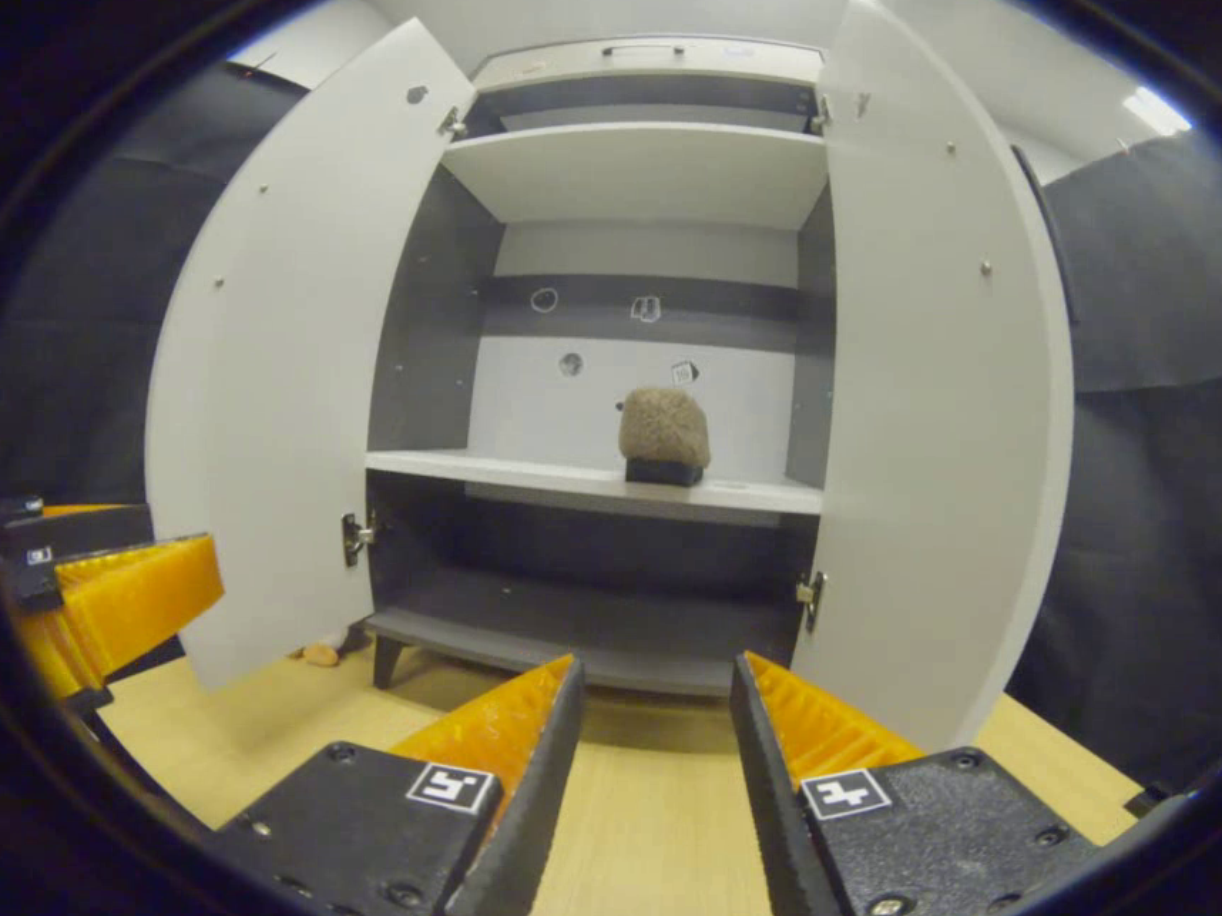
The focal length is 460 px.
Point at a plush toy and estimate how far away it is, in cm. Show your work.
Location: (662, 416)
Endpoints: (618, 436), (707, 436)
Apparent size = 707 - 618 = 89 px
Physical size ~ 6.7 cm
Depth = focal length * physical size / apparent size = 460 * 6.7 / 89 = 34.6 cm
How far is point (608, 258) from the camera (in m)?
0.619
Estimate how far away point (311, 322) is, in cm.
28.4
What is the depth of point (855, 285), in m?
0.310
